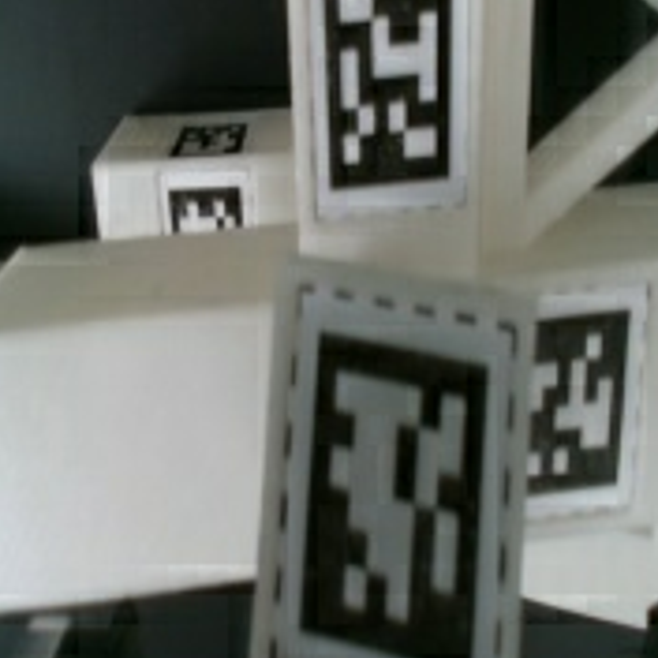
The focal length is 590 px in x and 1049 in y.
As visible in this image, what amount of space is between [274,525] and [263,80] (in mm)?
122

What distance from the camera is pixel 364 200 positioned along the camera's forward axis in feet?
0.272

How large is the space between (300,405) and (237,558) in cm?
3.8

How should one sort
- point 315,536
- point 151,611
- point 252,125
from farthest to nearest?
point 151,611
point 252,125
point 315,536

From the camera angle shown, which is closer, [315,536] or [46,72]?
[315,536]

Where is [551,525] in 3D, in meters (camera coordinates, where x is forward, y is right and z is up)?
(0.092, 0.035, -0.017)

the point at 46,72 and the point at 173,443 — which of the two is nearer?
the point at 173,443

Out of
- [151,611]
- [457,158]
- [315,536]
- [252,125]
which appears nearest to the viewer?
[315,536]

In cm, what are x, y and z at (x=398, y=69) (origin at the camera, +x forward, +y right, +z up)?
(8.0, 0.9, 2.0)

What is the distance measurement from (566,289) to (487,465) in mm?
35

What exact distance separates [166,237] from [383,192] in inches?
1.73

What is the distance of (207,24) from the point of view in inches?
6.65

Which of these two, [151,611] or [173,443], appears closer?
[173,443]

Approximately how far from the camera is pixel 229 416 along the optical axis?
0.089 m

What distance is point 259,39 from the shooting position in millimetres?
169

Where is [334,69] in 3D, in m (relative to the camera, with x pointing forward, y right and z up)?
(0.080, 0.001, 0.020)

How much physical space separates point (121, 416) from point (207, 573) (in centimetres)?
1.9

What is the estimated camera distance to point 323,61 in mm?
80

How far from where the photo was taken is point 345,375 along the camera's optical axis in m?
0.060

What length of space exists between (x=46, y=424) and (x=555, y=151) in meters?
0.081

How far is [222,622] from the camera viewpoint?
0.209 metres

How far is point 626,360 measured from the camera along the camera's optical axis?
0.086 metres

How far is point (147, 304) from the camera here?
0.291ft
